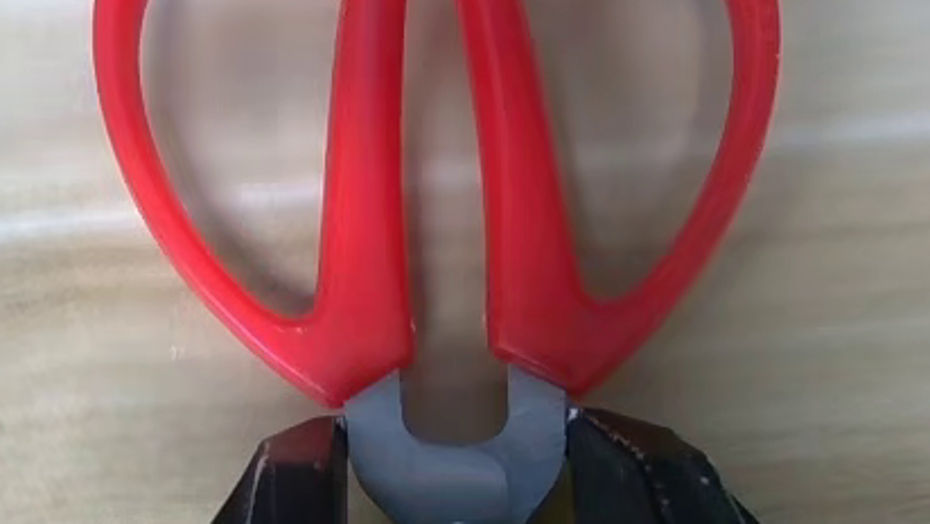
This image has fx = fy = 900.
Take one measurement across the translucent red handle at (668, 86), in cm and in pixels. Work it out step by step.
True size ≈ 4.1 cm
Edge pixels: (476, 112), (774, 72)
Size in the image = √((774 − 476)² + (112 − 72)²) = 301 px
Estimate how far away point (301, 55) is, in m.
0.125
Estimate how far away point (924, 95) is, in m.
0.123
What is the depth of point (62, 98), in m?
0.129
